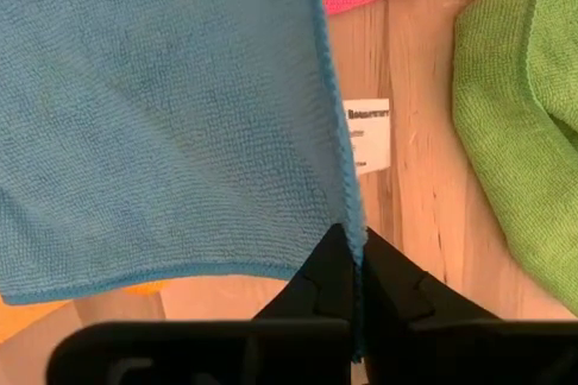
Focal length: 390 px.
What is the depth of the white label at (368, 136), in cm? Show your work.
True size ≈ 3.9 cm
Edges: (366, 100), (370, 171)
Size in pixels = √((370 - 366)² + (171 - 100)²) = 71 px
Distance from the camera = focal length · true size / size in pixels = 390 · 3.9 / 71 = 21.4 cm
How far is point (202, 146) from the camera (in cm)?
16.0
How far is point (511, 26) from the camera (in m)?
0.183
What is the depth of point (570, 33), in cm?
19.8
